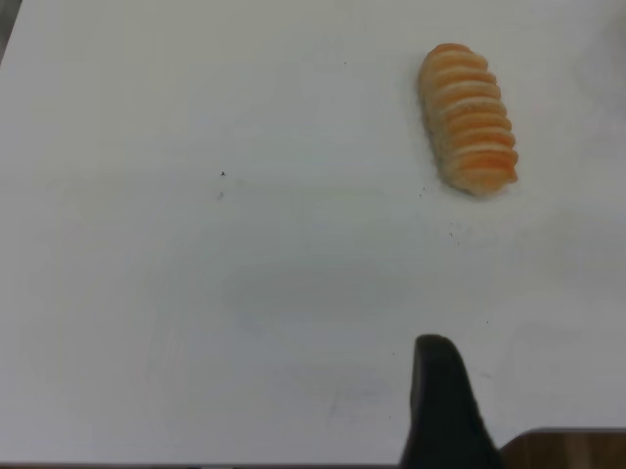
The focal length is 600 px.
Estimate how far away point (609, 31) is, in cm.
58.6
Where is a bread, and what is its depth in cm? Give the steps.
Pixel: (468, 126)
Opposite edges: (429, 130), (503, 107)
Size in pixels = sqrt((503 - 429)^2 + (130 - 107)^2) = 77 px
True size: about 6.2 cm
Depth = focal length * true size / size in pixels = 600 * 6.2 / 77 = 48.3 cm
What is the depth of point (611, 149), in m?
0.52
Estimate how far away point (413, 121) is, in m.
0.53
